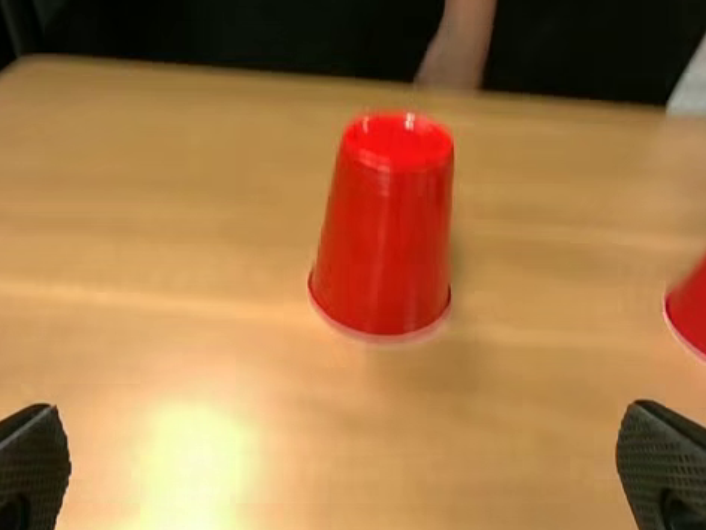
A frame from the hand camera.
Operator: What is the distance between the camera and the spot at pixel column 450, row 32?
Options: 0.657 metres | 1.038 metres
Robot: 0.657 metres
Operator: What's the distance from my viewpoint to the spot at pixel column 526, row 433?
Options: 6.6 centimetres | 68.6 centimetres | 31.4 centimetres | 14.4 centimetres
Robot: 31.4 centimetres
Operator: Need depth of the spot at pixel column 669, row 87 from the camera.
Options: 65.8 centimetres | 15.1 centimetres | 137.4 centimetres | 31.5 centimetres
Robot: 65.8 centimetres
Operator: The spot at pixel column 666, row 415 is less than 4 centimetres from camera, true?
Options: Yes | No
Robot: No
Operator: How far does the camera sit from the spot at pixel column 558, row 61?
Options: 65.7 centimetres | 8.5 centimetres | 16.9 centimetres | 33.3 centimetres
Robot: 65.7 centimetres
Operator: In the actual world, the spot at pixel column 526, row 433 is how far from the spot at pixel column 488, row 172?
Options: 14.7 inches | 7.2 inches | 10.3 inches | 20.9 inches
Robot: 10.3 inches
